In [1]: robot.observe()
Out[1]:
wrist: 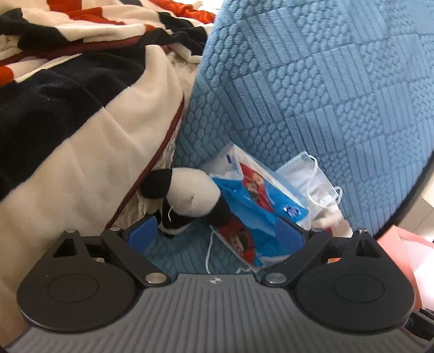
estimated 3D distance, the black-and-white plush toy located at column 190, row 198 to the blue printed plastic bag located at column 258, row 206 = 7.7 cm
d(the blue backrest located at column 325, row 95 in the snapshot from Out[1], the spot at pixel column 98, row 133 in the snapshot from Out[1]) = 22.2 cm
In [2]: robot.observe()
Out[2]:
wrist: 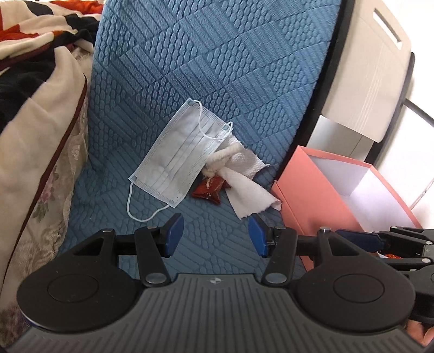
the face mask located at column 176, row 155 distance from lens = 30.7 cm
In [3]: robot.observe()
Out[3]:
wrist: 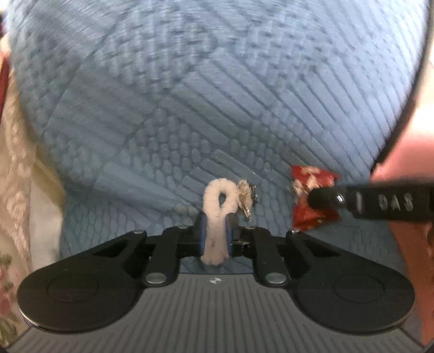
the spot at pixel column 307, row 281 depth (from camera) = 5.4 cm
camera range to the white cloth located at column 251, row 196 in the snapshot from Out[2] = 34.8 cm
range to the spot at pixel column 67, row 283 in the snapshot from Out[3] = 4.6 cm
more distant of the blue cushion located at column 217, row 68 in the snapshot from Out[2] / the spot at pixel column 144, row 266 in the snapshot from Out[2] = The blue cushion located at column 217, row 68 in the snapshot from Out[2]
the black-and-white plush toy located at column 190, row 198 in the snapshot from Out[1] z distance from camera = 20.5 cm
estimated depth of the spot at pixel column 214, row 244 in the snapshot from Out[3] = 12.7 cm
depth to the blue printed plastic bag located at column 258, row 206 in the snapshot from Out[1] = 22.9 cm
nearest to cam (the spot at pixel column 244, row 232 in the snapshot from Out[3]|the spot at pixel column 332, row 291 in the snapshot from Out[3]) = The spot at pixel column 332, row 291 in the snapshot from Out[3]
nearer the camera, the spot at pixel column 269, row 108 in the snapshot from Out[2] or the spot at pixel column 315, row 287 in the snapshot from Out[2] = The spot at pixel column 315, row 287 in the snapshot from Out[2]
